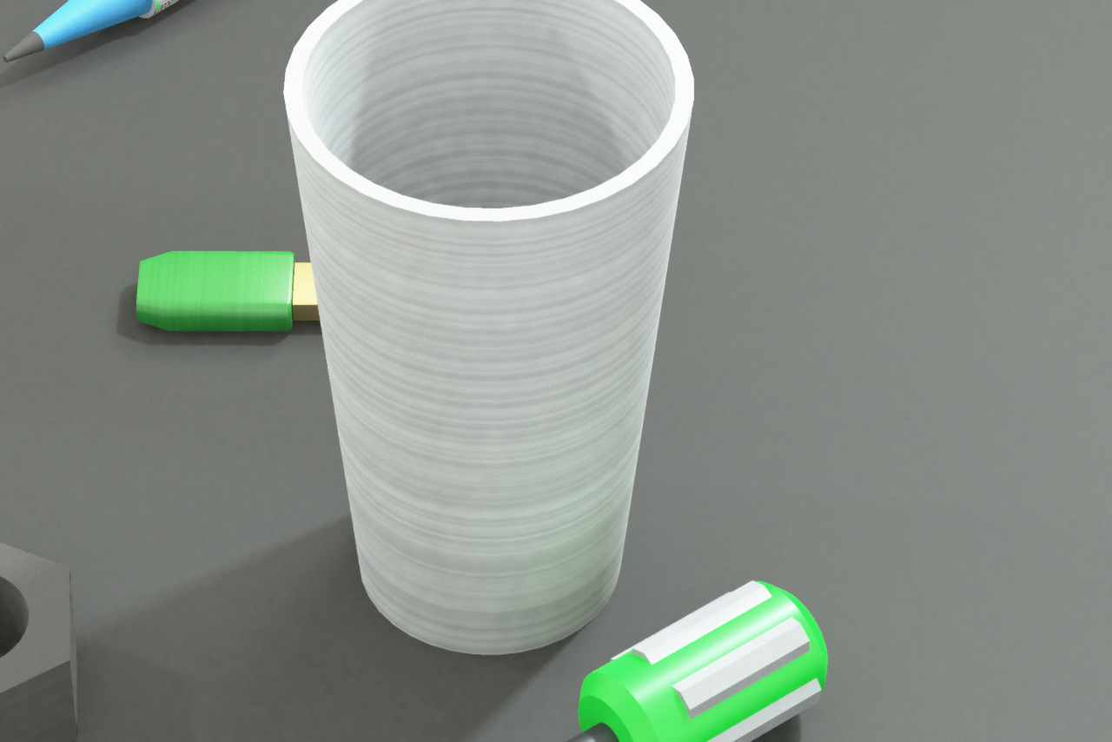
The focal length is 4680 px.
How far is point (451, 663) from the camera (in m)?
0.831
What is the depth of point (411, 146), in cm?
81.4
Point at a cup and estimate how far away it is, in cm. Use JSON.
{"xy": [489, 305], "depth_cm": 76.4}
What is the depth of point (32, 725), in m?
0.808
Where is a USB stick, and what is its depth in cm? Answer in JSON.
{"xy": [225, 291], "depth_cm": 89.1}
